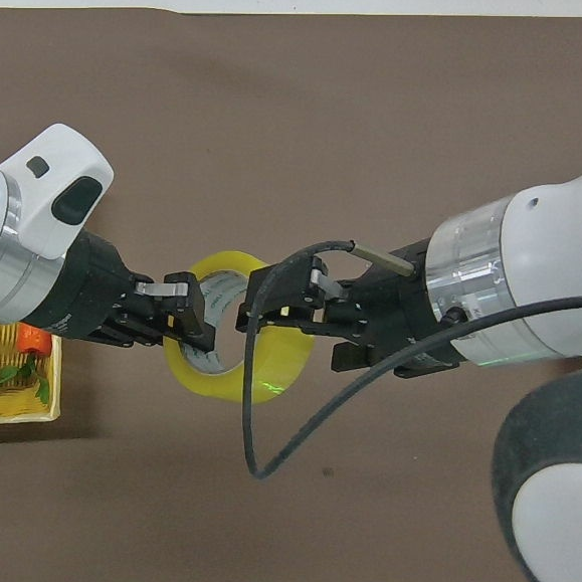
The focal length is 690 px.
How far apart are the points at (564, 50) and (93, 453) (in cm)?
81.7
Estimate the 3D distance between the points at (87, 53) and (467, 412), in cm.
67.9
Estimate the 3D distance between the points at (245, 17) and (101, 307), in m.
0.61
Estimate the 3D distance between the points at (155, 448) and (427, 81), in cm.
60.0
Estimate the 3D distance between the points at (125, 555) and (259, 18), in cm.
71.5
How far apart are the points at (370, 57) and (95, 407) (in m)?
0.59
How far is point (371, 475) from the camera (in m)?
0.85
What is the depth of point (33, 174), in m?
0.42
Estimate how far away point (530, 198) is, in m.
0.34
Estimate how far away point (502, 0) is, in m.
0.94
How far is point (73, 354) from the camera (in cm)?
86.3
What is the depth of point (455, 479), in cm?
85.1
